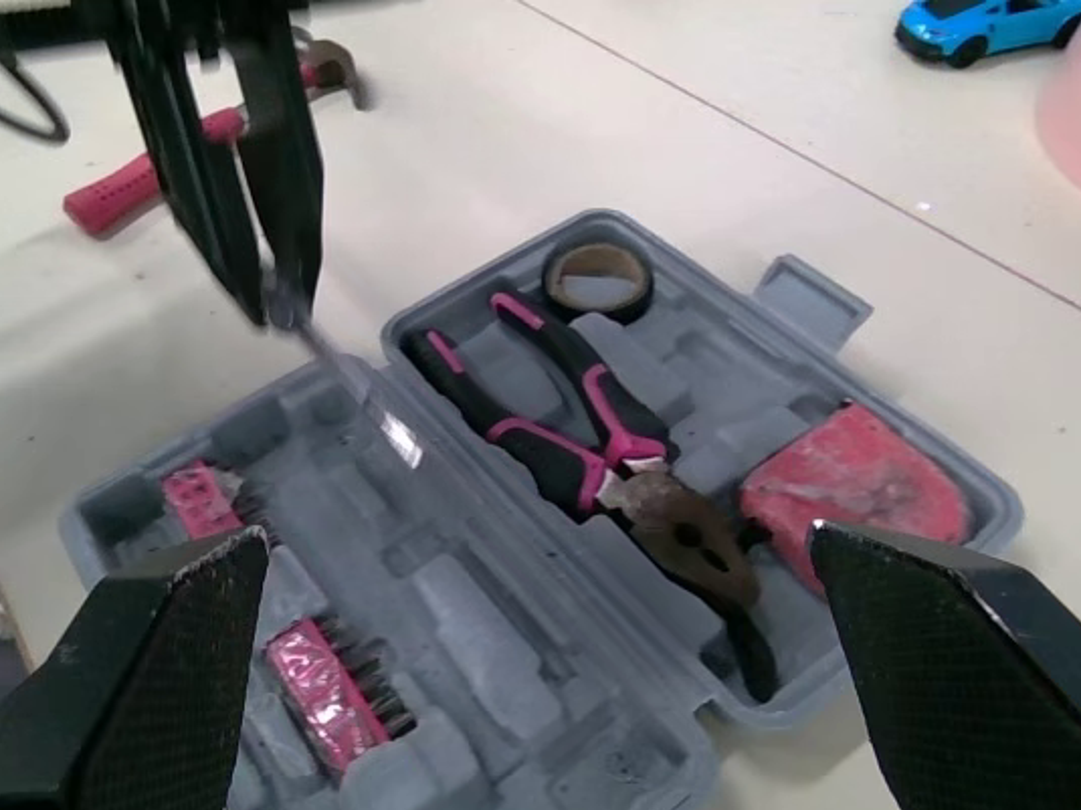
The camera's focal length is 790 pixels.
The breadth of the tape roll is about 4.4 cm.
Of the tape roll and the pliers at (623,483), the camera is farther from the tape roll.
The Euclidean distance from the pliers at (623,483) to the tape roll at (593,277) measures 11.0 cm.
